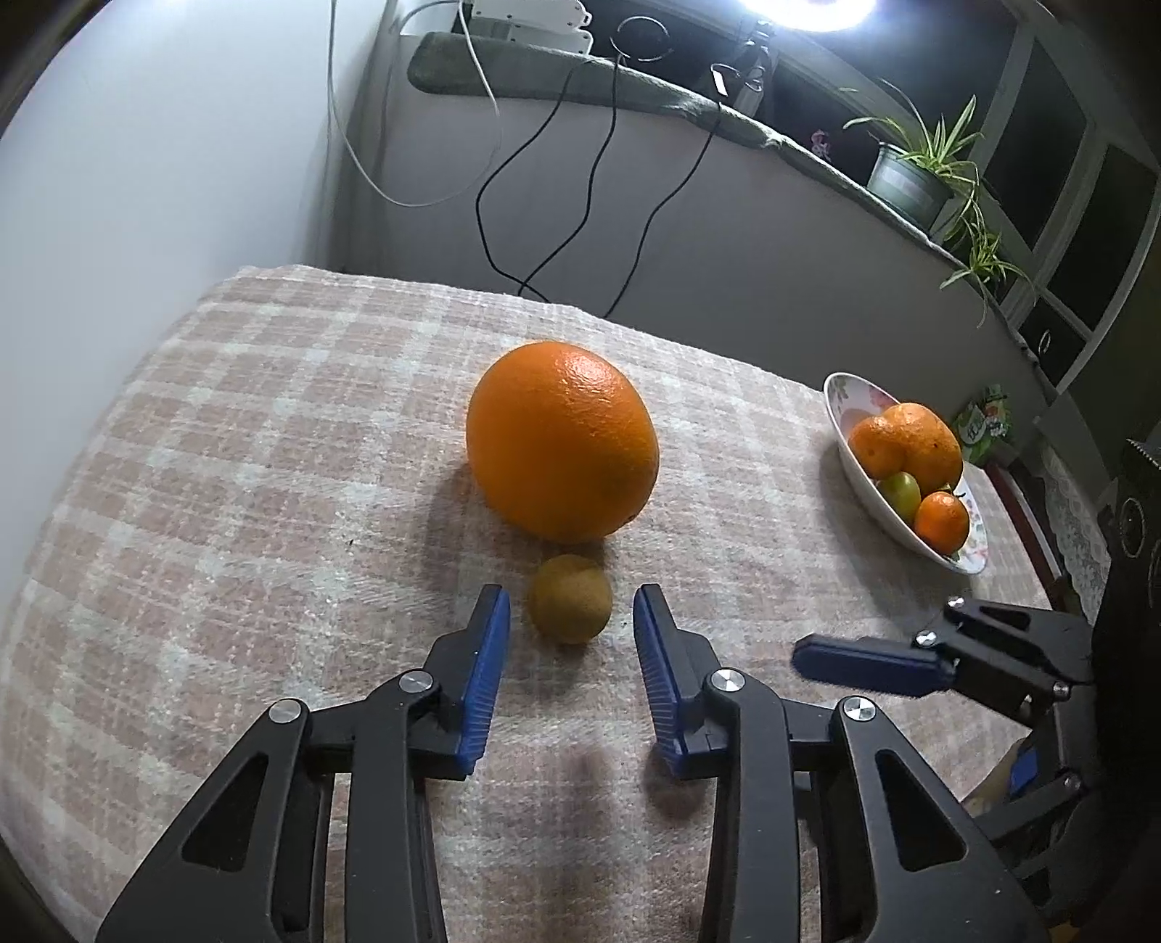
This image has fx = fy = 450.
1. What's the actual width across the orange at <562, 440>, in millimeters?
Close to 60 mm.
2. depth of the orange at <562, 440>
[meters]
Depth: 0.130 m.
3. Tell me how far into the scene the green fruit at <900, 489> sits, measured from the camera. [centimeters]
21.5 cm or so.
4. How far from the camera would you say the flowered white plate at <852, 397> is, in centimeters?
It's about 28.5 cm away.
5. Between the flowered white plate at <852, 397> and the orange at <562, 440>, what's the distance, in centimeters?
Straight line: 27.0 cm.
